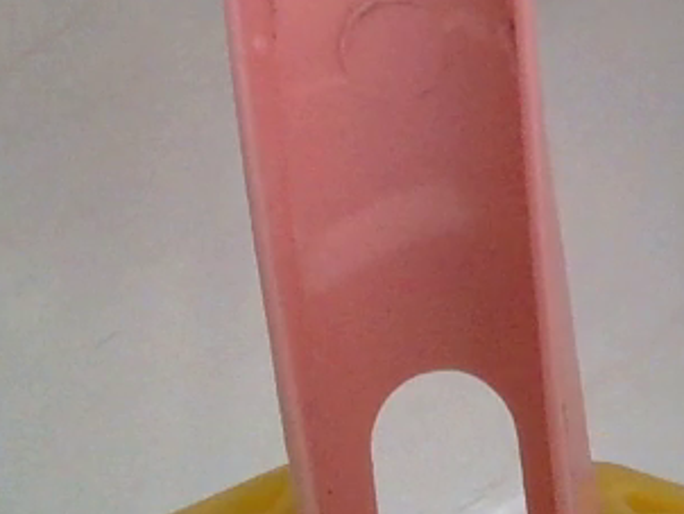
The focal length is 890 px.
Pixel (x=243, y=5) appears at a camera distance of 7.3 centimeters.
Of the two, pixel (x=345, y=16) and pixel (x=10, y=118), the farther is pixel (x=10, y=118).
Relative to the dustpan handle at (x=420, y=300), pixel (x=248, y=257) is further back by 20.1 centimeters.
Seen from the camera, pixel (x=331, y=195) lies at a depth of 8.0 centimeters.
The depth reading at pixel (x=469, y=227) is 7.8 centimeters.
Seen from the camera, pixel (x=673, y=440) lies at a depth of 32.5 centimeters.
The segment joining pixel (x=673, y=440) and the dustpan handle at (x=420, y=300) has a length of 27.9 centimeters.
